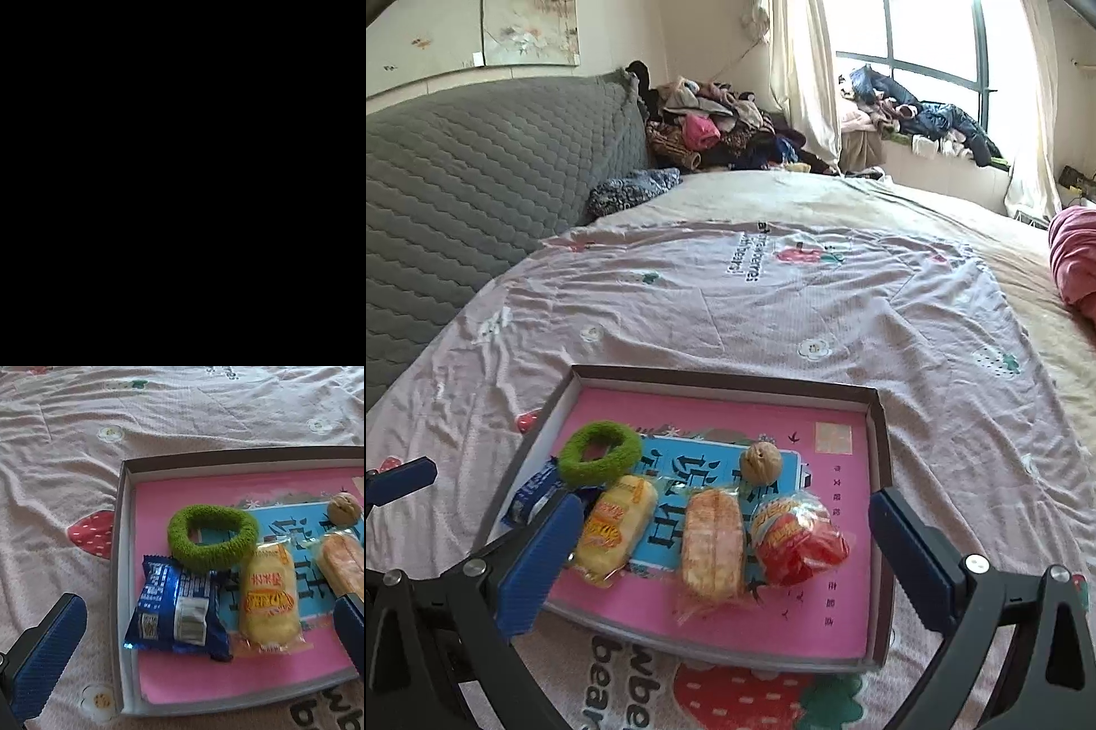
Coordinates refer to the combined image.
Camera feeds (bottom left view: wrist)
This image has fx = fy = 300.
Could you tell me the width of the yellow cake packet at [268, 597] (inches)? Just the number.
1.6
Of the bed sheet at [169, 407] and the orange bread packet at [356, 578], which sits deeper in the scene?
bed sheet
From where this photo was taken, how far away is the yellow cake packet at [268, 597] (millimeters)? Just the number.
195
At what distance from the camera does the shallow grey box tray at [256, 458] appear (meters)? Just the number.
0.303
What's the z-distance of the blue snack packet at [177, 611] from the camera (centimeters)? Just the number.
18.8
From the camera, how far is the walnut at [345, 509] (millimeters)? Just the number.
255
